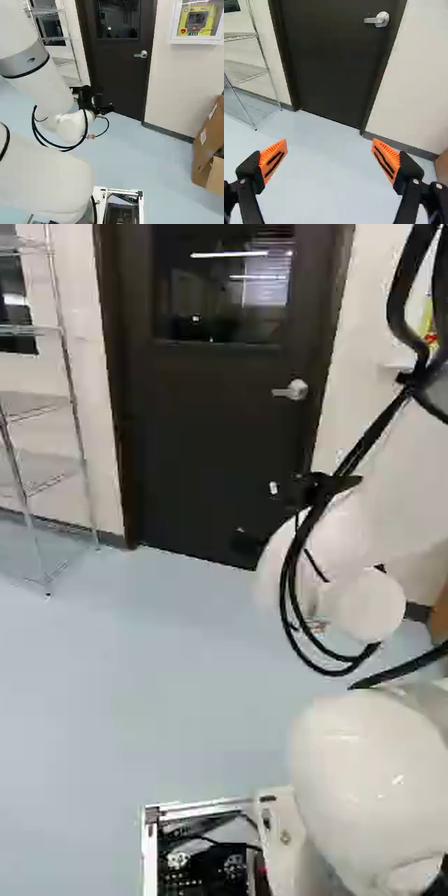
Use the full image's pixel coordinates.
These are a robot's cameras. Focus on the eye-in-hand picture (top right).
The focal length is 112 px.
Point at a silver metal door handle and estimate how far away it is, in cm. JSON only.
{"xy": [378, 19], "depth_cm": 66.9}
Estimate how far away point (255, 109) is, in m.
1.547
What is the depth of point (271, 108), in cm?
157.1
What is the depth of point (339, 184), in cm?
85.1
